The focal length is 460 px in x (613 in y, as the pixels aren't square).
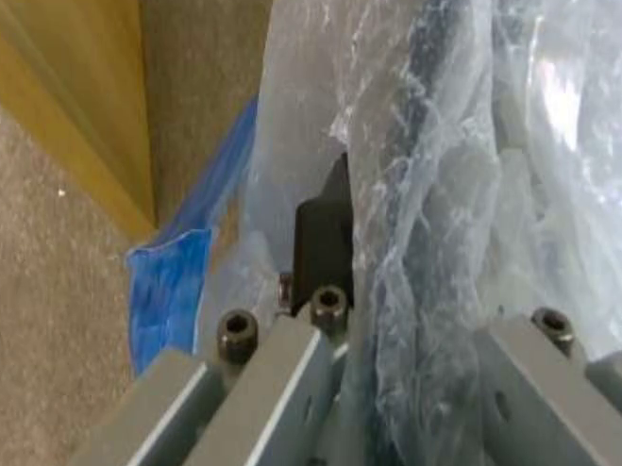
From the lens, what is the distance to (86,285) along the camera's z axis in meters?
0.434

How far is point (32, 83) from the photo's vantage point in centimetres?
22.6

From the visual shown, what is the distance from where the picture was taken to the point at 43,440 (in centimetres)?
40.2

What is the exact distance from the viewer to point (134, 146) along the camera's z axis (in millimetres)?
396

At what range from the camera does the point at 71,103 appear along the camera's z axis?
268 mm

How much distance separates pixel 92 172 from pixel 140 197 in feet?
0.283

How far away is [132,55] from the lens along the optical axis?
0.423 m

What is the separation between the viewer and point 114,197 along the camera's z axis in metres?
0.352

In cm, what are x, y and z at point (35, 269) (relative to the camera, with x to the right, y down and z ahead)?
(-25.8, 2.5, 43.3)

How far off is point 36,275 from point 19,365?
61 mm

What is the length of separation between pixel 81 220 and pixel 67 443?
153mm

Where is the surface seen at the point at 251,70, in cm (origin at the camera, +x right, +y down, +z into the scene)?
(-6.9, -14.1, 52.5)

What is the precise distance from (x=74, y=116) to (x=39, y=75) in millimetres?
40

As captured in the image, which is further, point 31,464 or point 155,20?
point 155,20

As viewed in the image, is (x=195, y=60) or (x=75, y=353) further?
(x=195, y=60)

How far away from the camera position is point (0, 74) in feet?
0.690

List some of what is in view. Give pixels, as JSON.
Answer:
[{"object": "bag", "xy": [601, 116]}]
